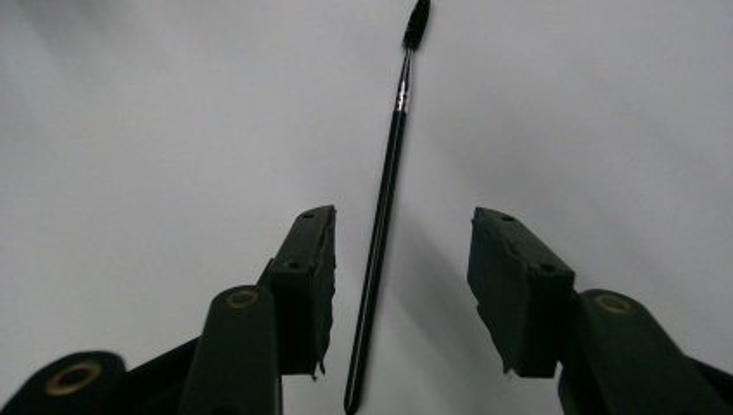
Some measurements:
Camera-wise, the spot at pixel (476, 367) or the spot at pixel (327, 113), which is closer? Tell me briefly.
That would be the spot at pixel (476, 367).
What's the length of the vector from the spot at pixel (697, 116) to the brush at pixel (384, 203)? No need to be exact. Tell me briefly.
120 millimeters or so.
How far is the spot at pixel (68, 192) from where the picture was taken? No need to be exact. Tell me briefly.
Maybe 172 millimeters.
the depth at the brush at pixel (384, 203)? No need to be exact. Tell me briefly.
Approximately 146 millimeters.
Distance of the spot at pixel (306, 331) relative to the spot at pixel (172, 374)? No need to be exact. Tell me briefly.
Approximately 24 millimeters.
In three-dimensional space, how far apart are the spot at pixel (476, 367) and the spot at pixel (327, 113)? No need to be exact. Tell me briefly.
It comes to 115 millimeters.
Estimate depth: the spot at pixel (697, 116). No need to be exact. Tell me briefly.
139 millimeters from the camera.
